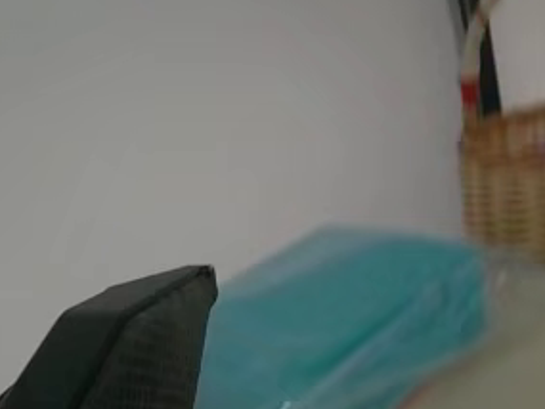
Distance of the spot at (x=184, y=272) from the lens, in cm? 9.9 cm
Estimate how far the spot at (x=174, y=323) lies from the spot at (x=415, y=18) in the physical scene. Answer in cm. 74.0 cm
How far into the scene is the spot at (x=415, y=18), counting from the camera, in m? 0.782 m
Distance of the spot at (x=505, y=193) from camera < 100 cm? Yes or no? yes
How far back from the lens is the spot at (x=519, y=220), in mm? 639 mm
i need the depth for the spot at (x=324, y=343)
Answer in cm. 51.6 cm
